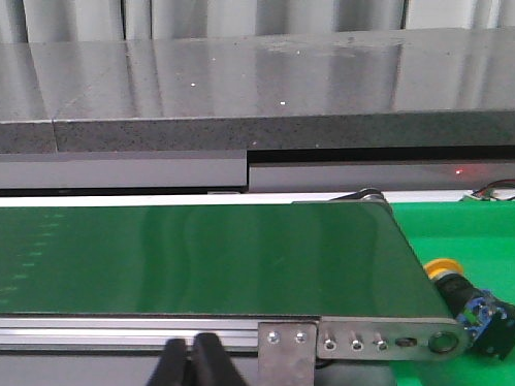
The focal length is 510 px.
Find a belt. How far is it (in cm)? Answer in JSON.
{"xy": [129, 257], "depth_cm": 35.9}
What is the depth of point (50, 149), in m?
0.598
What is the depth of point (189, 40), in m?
1.070
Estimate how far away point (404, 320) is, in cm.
28.3
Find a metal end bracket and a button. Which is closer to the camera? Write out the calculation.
Metal end bracket: at (356, 341), depth ~ 28.7 cm
Button: at (471, 302), depth ~ 34.6 cm
Comparison: 28.7 < 34.6
Closer to the camera: metal end bracket
